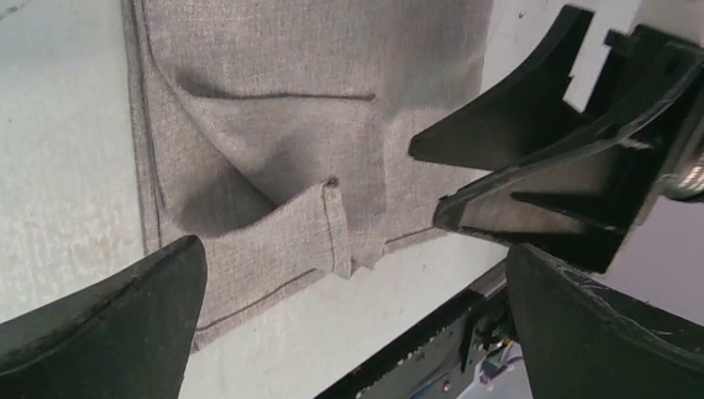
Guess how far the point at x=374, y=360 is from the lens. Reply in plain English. The point at x=374, y=360 sits about 43.1 cm away.
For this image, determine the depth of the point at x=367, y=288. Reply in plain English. 37.8 cm from the camera.
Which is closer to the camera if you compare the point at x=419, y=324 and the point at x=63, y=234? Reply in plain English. The point at x=63, y=234, I think.
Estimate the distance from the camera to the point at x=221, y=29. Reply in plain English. Looks like 22.0 cm.
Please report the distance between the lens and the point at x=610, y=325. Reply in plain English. 8.8 cm or so.
